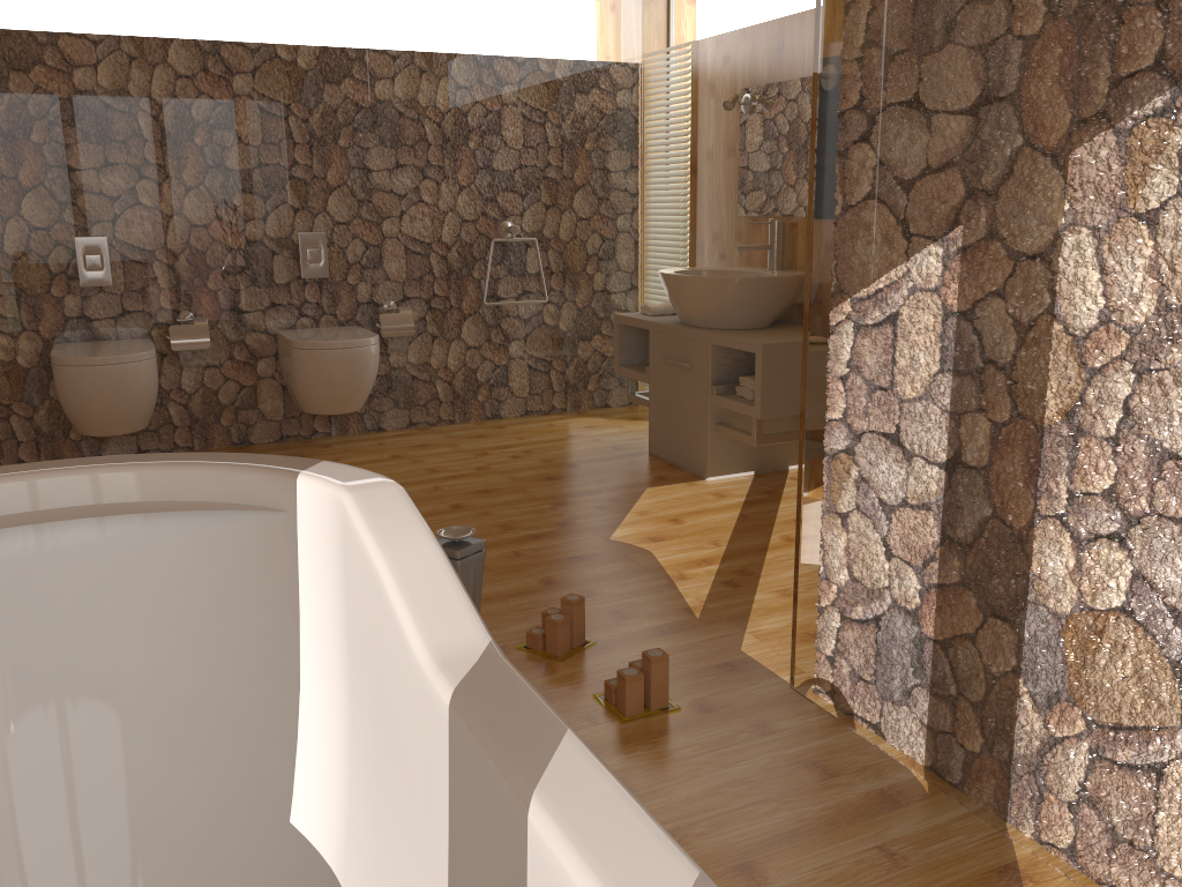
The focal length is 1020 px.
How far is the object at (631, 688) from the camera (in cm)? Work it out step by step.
Opposite edges: (593, 694), (669, 678)
Actual span: about 16.5 cm
Span in pixels = sqrt((669 - 593)^2 + (694 - 678)^2) = 78 px
Distance = focal length * actual span / span in pixels = 1020 * 16.5 / 78 = 215.8 cm
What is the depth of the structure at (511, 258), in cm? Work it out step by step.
Opposite edges: (511, 221), (511, 303)
Actual span: about 39.4 cm
Span in pixels = 303 - 221 = 82 px
Distance = focal length * actual span / span in pixels = 1020 * 39.4 / 82 = 490.1 cm
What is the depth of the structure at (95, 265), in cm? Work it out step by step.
Opposite edges: (90, 236), (96, 286)
Actual span: about 20.4 cm
Span in pixels = sqrt((96 - 90)^2 + (286 - 236)^2) = 50 px
Distance = focal length * actual span / span in pixels = 1020 * 20.4 / 50 = 416.2 cm
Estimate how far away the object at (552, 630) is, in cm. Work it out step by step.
Opposite edges: (520, 645), (592, 645)
Actual span: about 17.4 cm
Span in pixels = 592 - 520 = 72 px
Distance = focal length * actual span / span in pixels = 1020 * 17.4 / 72 = 246.5 cm
